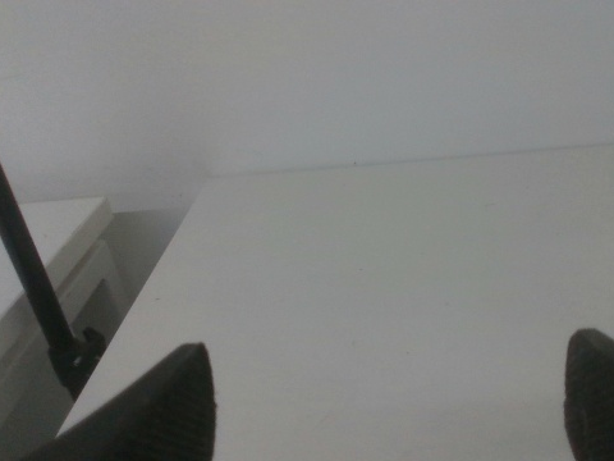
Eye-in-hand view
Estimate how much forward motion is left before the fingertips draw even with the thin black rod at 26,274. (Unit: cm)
Around 28.5 centimetres.
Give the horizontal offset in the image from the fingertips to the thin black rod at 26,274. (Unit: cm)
Left by 25.9 centimetres.
